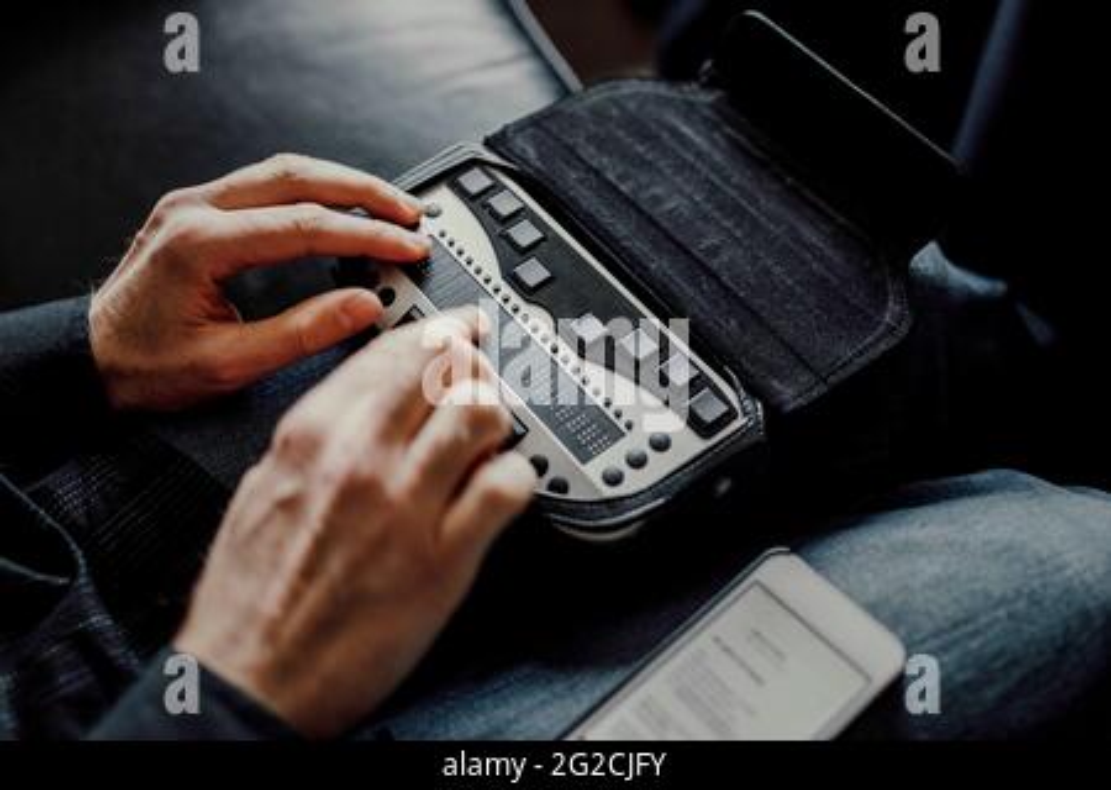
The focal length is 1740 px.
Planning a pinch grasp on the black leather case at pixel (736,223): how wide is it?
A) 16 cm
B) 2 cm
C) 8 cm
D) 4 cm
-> A
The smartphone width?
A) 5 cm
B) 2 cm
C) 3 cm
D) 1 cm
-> A
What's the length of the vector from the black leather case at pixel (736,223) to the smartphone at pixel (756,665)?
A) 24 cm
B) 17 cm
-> B
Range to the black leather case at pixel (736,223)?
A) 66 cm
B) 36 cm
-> A
